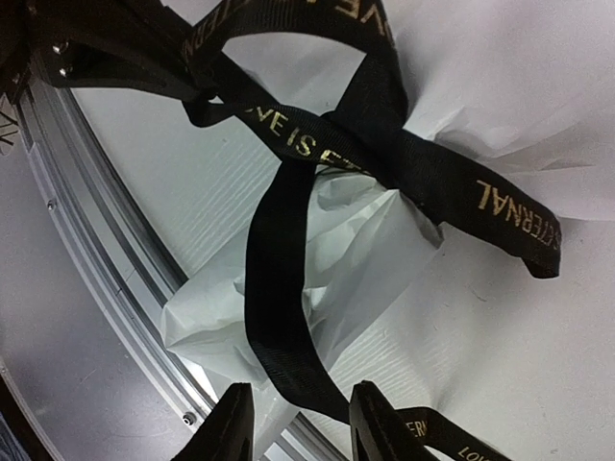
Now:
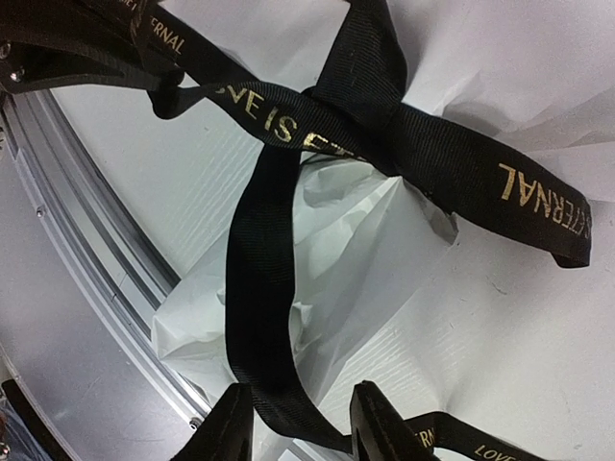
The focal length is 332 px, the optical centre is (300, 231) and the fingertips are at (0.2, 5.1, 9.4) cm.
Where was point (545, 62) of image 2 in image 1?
[522, 101]
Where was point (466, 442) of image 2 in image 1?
[452, 442]
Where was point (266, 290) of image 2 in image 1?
[278, 278]
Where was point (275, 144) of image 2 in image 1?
[295, 157]
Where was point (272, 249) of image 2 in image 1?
[287, 244]
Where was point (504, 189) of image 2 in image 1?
[481, 201]
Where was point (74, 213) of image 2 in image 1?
[86, 208]
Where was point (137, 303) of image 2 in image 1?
[143, 297]
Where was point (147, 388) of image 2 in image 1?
[143, 382]
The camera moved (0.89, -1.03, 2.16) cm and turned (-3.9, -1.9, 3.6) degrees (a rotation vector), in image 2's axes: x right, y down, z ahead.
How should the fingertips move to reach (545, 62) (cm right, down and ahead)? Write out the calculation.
Same point in image 1: (522, 101)
Lens distortion: too large to triangulate
Depth ≈ 11.8 cm
Right of the camera ≈ 12.1 cm
Down from the camera ≈ -8.3 cm
Offset = (right, down, depth) - fingertips = (12.1, -8.3, 11.8) - (0.2, 5.1, 9.4) = (11.9, -13.4, 2.4) cm
Would closing now pinch that exact spot? no
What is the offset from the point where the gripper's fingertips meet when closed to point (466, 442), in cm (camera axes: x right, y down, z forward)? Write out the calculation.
Same point in image 1: (452, 442)
Lens distortion: too large to triangulate
Depth ≈ 16.8 cm
Right of the camera ≈ 10.9 cm
Down from the camera ≈ 13.9 cm
Offset = (right, down, depth) - fingertips = (10.9, 13.9, 16.8) - (0.2, 5.1, 9.4) = (10.7, 8.8, 7.4) cm
Would closing now pinch that exact spot? no
